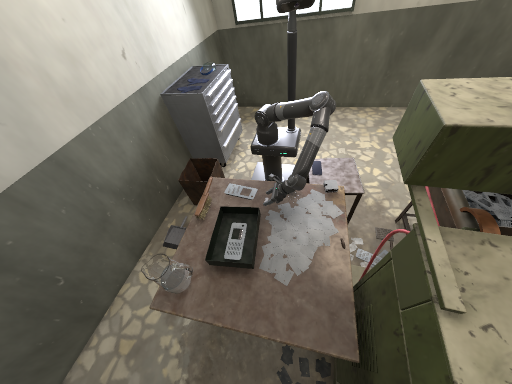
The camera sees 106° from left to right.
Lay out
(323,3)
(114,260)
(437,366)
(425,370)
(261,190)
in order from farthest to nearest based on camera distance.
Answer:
(323,3) > (114,260) > (261,190) > (425,370) > (437,366)

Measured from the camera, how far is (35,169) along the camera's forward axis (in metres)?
1.08

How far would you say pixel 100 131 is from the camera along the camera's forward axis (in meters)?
1.38

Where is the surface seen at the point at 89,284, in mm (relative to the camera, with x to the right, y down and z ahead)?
(-1240, 689, 1431)

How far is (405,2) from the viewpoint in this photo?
203.4 cm

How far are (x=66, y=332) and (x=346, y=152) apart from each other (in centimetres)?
301.8

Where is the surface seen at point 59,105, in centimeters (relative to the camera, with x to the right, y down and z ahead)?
(-117.0, -51.5, 114.4)

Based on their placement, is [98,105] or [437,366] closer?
[437,366]

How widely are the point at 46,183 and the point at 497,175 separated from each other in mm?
1939

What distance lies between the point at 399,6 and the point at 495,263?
113.70 inches

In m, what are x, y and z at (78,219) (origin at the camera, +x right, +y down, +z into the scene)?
(-1.210, 0.188, 1.310)

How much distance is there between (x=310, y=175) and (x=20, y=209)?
1715 millimetres

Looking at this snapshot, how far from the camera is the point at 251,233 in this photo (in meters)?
1.01

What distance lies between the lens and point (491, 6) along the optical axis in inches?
75.13

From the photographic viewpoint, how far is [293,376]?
1200 millimetres

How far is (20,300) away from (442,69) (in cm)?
439.4

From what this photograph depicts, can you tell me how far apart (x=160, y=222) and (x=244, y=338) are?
4.491 ft

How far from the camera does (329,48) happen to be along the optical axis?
8.192 ft

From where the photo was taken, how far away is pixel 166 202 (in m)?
2.10

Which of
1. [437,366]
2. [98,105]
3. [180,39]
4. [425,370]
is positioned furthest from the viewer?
[180,39]

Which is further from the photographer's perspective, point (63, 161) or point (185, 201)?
point (185, 201)

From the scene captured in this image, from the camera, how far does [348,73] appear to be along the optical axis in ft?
8.71

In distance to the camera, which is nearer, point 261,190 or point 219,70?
point 261,190
